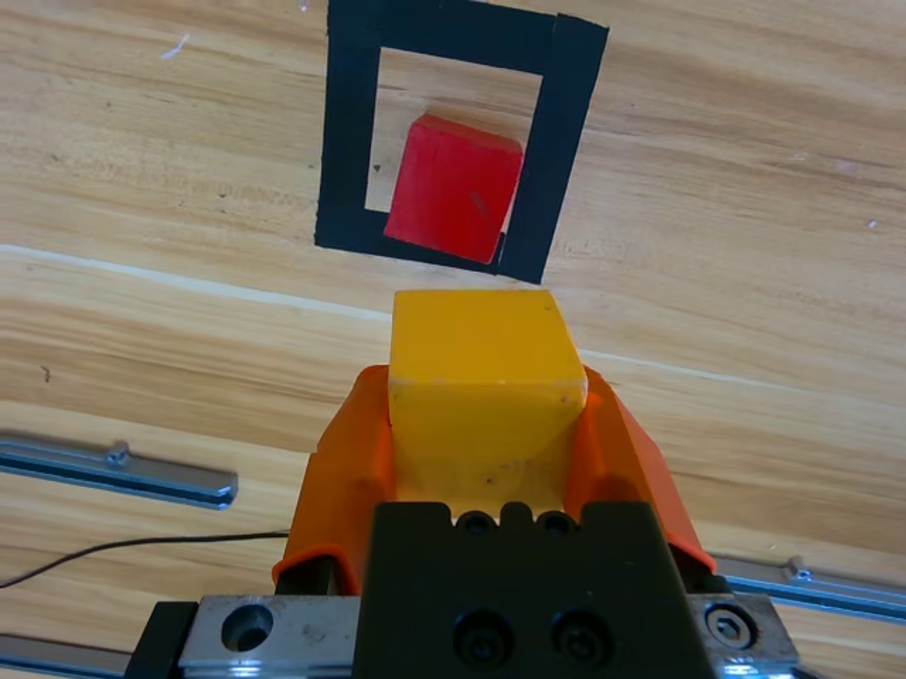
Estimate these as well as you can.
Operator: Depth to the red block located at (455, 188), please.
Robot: 19.1 centimetres.
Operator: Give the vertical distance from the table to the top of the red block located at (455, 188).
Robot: 4.2 centimetres.
